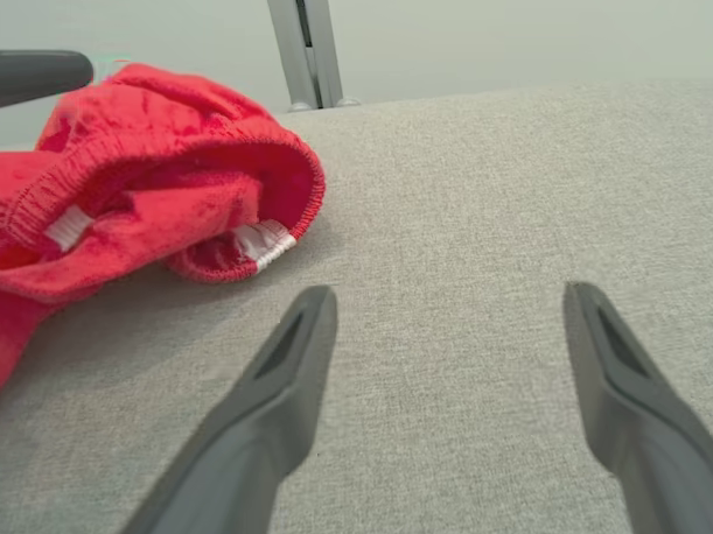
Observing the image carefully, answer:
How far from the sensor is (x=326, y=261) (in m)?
0.294

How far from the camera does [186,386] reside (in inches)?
9.64

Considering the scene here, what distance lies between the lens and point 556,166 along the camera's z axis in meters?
0.345

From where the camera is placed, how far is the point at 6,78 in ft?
0.534

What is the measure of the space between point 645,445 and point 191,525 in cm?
5.6

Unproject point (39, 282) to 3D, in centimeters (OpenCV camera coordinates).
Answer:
(-11.9, 0.6, 23.1)

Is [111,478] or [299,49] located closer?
[111,478]

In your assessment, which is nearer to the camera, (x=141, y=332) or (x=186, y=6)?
(x=141, y=332)

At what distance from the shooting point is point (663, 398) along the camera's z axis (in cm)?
7.5

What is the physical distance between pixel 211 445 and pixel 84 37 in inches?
34.01

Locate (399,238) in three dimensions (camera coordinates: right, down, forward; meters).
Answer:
(0.023, -0.015, 0.303)

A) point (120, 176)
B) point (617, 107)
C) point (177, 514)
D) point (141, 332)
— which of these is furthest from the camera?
point (617, 107)

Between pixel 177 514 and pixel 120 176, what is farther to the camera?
pixel 120 176

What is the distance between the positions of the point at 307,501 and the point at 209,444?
0.138 metres

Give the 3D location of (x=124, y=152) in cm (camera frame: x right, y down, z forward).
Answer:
(-9.3, -4.7, 24.4)

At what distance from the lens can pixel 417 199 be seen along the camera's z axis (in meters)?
0.330

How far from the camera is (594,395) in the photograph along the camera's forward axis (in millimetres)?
84

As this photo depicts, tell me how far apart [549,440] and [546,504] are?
24 millimetres

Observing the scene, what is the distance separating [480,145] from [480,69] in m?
0.488

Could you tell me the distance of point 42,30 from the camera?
2.617 ft

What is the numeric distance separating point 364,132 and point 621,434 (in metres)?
0.366

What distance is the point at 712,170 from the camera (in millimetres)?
325

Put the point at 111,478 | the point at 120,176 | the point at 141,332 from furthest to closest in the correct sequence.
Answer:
the point at 141,332 → the point at 120,176 → the point at 111,478
